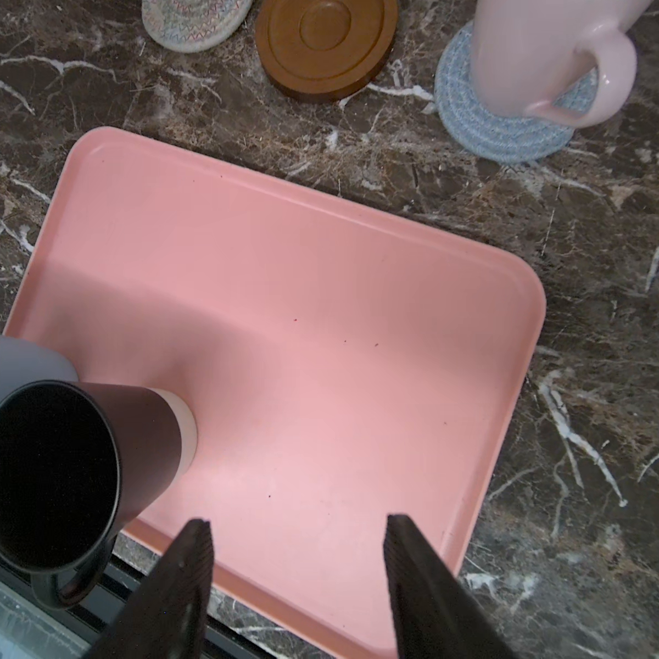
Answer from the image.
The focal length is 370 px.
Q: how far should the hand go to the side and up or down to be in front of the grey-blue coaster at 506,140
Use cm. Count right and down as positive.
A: (+14.6, -8.0)
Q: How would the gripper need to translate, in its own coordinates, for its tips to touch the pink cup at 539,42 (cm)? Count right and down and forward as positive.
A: (+12.2, -12.3, +16.1)
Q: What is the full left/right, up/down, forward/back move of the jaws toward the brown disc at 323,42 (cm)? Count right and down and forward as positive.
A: (+2.2, -14.3, +28.7)
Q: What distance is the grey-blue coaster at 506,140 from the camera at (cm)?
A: 25.4
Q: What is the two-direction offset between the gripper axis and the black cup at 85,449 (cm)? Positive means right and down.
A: (-14.7, +10.0)
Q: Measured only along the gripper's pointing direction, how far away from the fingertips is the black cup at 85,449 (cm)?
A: 13.4
